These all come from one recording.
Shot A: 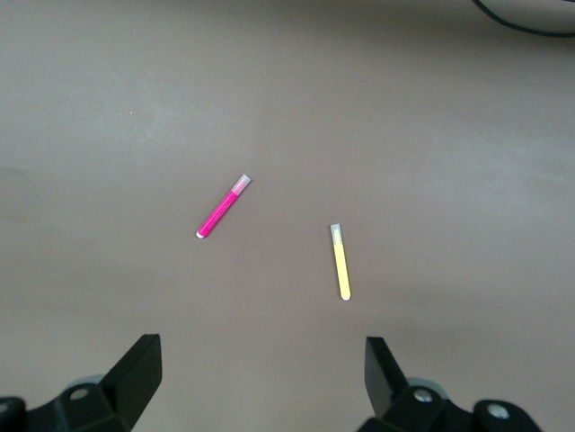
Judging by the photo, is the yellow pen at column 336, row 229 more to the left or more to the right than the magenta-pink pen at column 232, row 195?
right
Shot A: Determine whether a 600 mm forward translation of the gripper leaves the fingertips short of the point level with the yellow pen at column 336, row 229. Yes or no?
no
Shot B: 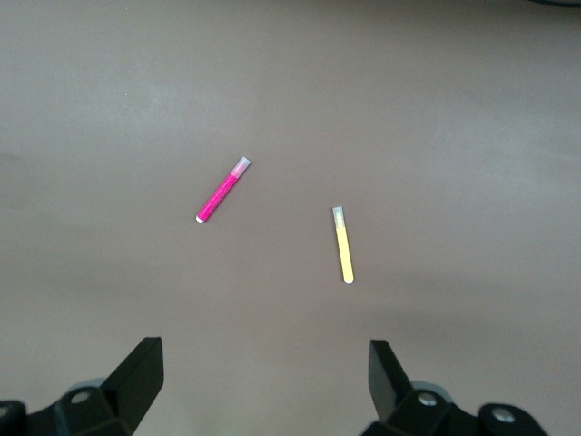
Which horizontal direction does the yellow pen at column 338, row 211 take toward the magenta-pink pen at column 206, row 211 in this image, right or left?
left
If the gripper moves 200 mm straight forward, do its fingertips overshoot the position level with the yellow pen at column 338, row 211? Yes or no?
no
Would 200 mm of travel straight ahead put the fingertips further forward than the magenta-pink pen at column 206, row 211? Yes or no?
no
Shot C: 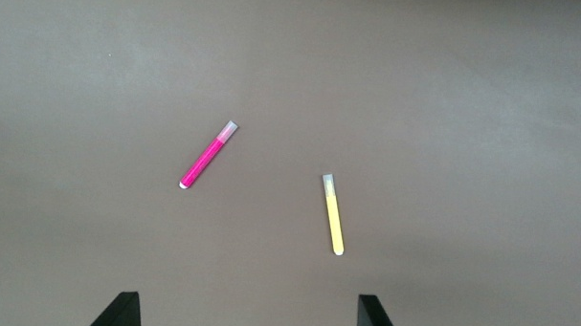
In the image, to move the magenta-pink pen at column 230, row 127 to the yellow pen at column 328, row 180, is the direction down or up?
down
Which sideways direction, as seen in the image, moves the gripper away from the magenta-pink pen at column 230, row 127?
right
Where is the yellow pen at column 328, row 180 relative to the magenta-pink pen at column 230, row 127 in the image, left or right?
right
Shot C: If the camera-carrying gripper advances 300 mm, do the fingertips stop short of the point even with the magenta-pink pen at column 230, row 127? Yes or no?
yes
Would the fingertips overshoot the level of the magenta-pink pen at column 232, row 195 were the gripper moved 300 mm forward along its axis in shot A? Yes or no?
no
